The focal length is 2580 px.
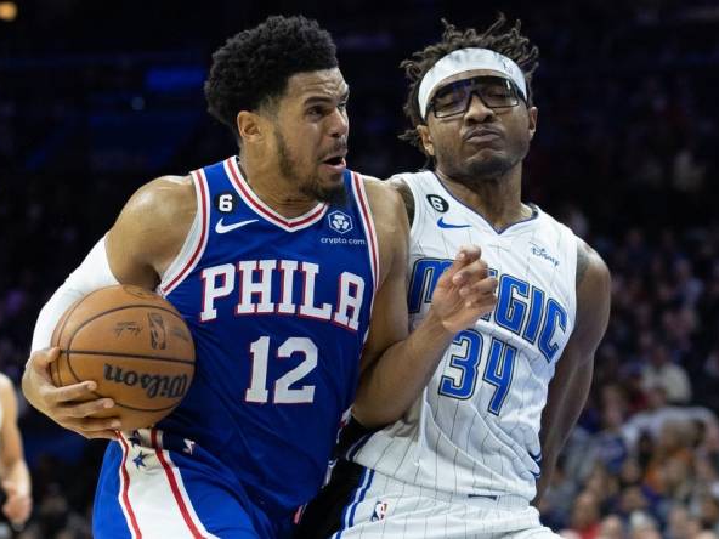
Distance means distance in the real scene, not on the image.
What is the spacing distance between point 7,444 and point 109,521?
8.26 m

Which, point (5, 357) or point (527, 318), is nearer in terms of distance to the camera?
point (527, 318)

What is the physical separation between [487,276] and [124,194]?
86.2ft

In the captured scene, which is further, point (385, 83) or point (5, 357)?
point (385, 83)

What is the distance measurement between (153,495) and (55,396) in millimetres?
495

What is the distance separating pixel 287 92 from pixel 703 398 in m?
15.7

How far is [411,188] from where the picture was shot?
307 inches

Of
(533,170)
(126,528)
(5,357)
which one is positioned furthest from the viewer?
(533,170)

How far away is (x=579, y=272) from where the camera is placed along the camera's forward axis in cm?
814

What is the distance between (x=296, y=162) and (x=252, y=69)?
30cm

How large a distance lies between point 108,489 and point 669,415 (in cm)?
1417

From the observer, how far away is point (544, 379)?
7.73m

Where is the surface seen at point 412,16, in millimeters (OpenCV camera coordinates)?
(797, -3821, 38910)

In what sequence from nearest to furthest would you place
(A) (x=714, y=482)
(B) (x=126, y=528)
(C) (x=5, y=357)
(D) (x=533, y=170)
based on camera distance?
(B) (x=126, y=528) → (A) (x=714, y=482) → (C) (x=5, y=357) → (D) (x=533, y=170)

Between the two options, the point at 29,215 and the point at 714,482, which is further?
the point at 29,215

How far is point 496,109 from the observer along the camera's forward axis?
769 cm

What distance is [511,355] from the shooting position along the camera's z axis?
7.42 m

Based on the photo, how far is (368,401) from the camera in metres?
7.17

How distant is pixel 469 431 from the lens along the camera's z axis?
23.8 ft

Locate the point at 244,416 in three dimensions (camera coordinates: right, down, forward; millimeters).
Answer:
(-300, 385, 6733)

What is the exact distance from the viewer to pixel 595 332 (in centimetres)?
831

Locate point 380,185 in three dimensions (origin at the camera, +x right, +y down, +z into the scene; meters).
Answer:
(0.06, -0.24, 7.40)

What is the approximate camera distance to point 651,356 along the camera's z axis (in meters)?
23.4
